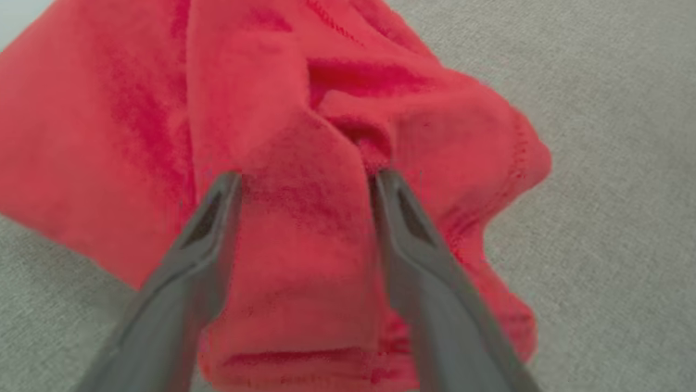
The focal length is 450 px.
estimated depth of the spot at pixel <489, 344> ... 7.1 cm.
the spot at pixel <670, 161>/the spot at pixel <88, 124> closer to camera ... The spot at pixel <88, 124>.
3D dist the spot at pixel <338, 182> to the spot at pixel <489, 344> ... 5.1 cm.
